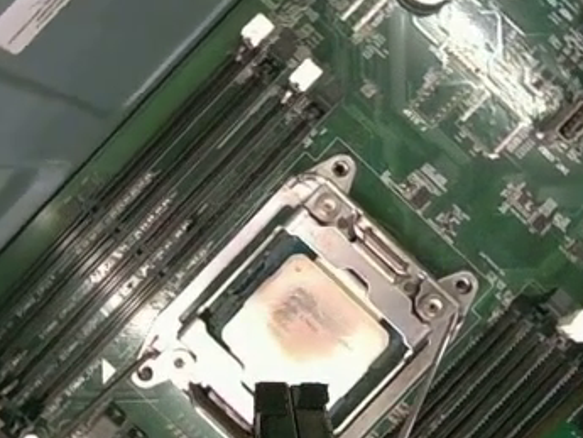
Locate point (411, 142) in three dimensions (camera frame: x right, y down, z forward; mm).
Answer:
(40, -26, 224)

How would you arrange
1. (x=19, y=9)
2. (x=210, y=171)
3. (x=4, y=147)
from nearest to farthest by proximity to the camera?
(x=19, y=9)
(x=4, y=147)
(x=210, y=171)

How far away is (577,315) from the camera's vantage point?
213mm

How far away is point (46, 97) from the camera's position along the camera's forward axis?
148mm

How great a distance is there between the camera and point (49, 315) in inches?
8.74

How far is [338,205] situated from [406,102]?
0.137 feet

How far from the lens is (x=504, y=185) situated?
0.745ft

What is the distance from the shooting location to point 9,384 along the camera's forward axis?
8.64 inches

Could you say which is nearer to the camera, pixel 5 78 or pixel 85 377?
pixel 5 78

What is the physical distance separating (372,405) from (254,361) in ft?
0.14

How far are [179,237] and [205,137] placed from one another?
0.03 m

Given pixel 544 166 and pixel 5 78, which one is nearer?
pixel 5 78

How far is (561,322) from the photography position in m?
0.22

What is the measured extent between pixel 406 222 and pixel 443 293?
0.084 ft

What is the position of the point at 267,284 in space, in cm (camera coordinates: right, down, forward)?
(-0.8, 2.1, 21.8)

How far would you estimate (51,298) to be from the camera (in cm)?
22.1

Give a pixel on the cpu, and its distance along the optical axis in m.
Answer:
(296, 318), 0.219 m

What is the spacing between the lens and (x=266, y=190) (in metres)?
0.22

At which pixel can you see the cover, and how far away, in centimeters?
(397,271), 22.1 centimeters
